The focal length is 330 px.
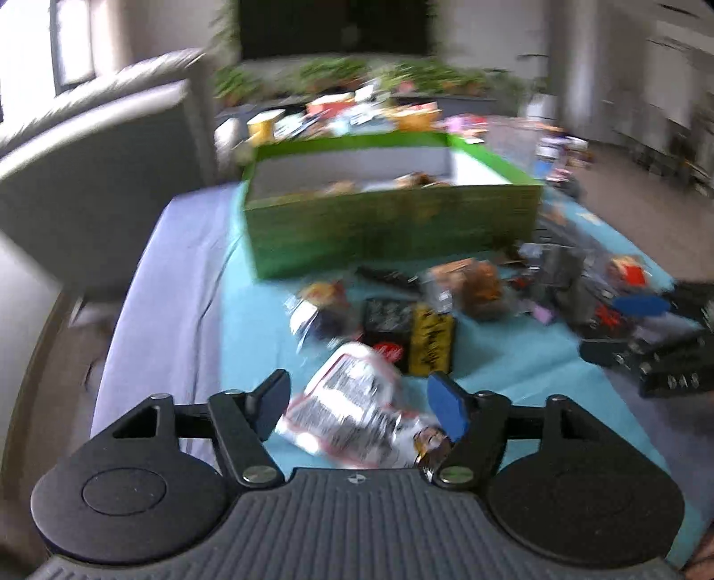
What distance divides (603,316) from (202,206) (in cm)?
46.2

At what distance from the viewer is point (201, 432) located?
8.5 cm

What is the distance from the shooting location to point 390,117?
3.289 ft

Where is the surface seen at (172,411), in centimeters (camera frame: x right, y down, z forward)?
(-5.2, 3.1, 8.0)

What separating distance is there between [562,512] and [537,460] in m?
0.02

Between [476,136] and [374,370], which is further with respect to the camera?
[476,136]

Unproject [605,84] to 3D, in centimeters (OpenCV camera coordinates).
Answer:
(322.0, -278.4, 271.1)

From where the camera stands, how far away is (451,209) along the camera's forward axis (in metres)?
0.27

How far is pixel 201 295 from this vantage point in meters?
0.26

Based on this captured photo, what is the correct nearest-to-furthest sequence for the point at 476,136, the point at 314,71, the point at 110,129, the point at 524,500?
1. the point at 524,500
2. the point at 110,129
3. the point at 476,136
4. the point at 314,71

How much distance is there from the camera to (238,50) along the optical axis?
6.005 feet

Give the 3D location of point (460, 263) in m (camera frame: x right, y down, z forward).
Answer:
(0.073, -0.026, 0.226)

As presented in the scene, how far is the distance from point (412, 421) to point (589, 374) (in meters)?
0.14

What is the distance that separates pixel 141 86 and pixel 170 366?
0.56 m

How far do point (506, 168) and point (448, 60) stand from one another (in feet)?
9.39

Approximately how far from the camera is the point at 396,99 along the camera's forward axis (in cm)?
225.6

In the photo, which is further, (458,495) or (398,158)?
(398,158)

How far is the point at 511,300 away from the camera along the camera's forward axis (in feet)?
0.76

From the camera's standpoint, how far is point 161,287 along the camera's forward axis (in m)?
0.27

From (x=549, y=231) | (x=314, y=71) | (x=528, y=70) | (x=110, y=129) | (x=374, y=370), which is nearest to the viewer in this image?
(x=374, y=370)

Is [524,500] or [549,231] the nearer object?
[524,500]

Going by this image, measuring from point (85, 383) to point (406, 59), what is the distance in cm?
296.4

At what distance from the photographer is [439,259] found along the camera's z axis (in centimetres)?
29.4
